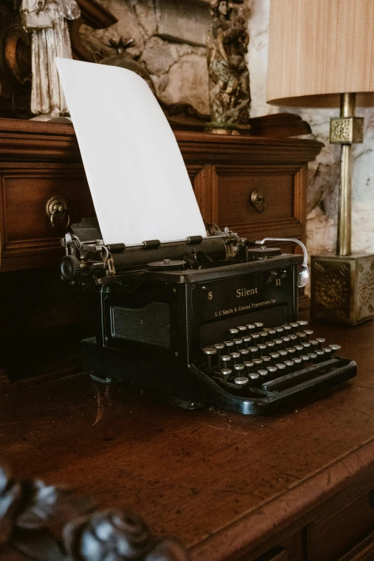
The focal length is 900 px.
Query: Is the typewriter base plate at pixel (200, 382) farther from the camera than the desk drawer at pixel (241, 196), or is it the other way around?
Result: the desk drawer
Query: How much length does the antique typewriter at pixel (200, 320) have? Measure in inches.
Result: 16.1 in
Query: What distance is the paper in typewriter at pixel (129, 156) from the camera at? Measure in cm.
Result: 128.1 cm
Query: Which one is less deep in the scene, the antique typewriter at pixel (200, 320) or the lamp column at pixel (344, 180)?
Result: the antique typewriter
